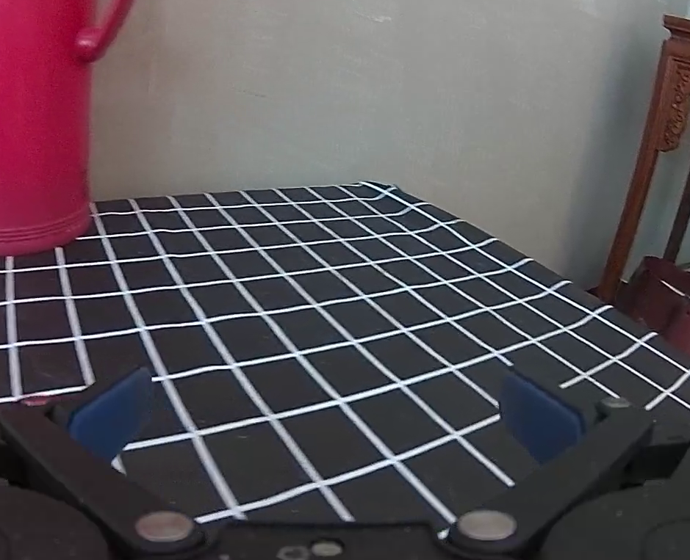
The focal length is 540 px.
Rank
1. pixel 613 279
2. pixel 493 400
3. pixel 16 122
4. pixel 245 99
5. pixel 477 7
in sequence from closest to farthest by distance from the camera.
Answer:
pixel 493 400
pixel 16 122
pixel 245 99
pixel 477 7
pixel 613 279

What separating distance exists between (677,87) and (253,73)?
0.672 metres

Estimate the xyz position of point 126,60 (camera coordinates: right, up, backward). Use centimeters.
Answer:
(-20.1, 19.9, -44.4)

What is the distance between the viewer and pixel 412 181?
0.699 m

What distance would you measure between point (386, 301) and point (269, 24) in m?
0.316

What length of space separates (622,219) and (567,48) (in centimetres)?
30.7

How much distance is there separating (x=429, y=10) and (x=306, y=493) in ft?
1.898

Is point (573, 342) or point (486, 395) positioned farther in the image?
point (573, 342)

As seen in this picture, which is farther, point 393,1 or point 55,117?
point 393,1

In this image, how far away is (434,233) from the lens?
51.2 centimetres

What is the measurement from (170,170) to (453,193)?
40.1 centimetres

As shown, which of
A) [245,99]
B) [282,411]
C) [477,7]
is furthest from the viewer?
[477,7]

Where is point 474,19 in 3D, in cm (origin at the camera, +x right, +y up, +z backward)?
(17.2, 33.7, -64.2)

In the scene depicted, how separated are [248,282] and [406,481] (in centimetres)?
19.5

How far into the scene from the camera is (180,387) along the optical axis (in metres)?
0.262

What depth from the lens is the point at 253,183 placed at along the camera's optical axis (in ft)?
1.884

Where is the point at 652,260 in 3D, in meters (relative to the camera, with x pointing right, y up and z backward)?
(0.558, 0.026, -0.880)

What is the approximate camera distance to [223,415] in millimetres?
249

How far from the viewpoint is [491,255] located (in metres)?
0.482

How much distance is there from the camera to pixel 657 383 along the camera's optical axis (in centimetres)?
31.6

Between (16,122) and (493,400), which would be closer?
(493,400)

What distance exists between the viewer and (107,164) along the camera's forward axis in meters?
0.477

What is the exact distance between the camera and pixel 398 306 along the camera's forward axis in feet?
1.229
